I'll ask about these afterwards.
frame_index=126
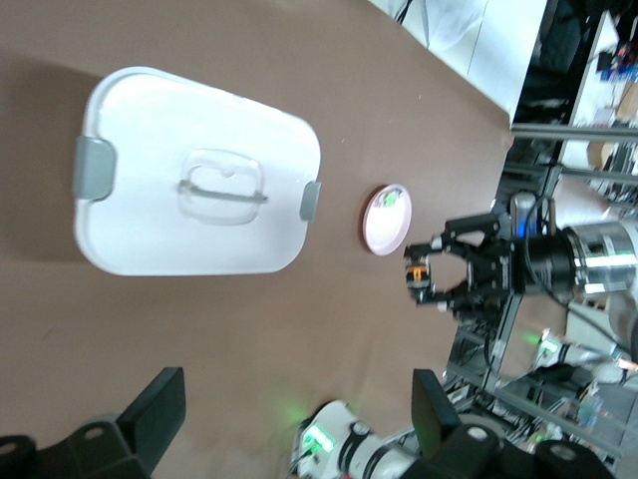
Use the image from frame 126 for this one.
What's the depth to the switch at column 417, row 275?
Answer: 45.3 centimeters
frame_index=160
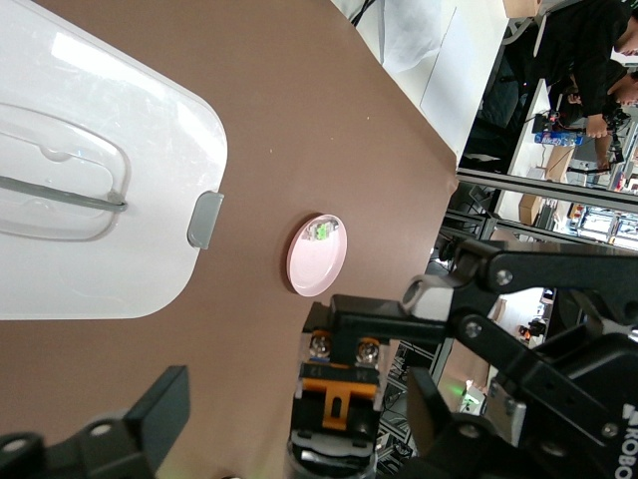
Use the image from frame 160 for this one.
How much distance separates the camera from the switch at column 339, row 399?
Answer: 20.1 centimeters
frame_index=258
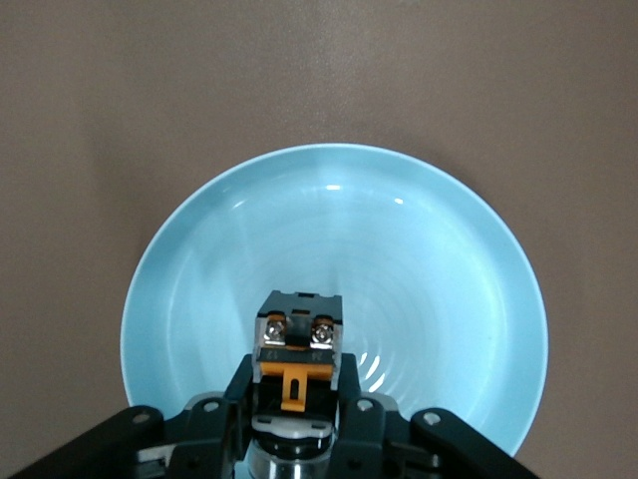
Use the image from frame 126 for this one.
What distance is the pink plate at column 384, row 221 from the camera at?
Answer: 100.5 centimeters
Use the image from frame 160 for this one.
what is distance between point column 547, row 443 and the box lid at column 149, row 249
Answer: 37.3 centimeters
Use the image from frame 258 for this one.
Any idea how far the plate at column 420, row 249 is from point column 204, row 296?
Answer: 10.2 centimeters
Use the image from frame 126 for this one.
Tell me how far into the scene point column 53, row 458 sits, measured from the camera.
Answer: 10.1 centimeters
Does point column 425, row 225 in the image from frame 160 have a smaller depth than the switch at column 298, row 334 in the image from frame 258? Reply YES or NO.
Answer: NO
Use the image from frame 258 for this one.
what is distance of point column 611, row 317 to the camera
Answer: 18.8 centimeters
